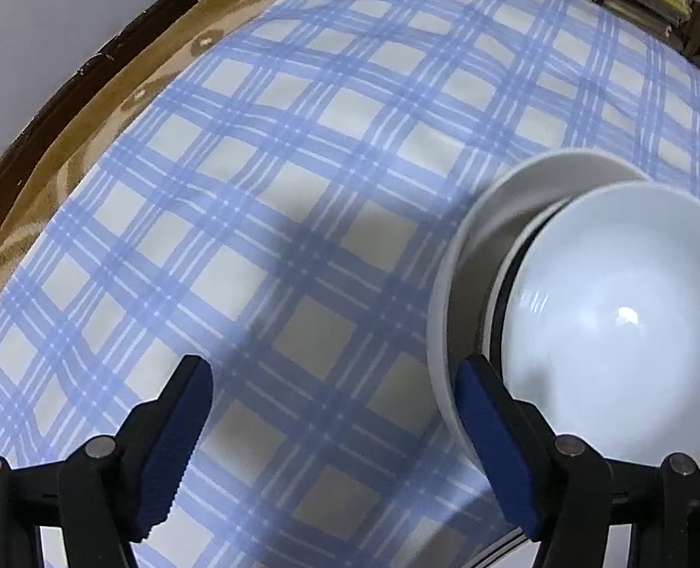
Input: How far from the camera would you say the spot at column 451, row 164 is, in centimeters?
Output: 21.1
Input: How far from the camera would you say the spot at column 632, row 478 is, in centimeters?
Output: 6.6
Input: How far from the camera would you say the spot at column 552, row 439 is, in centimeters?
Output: 7.7
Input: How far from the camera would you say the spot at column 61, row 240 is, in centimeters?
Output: 21.9
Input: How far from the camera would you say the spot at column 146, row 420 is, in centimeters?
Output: 8.1
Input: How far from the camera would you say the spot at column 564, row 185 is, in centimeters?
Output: 14.2
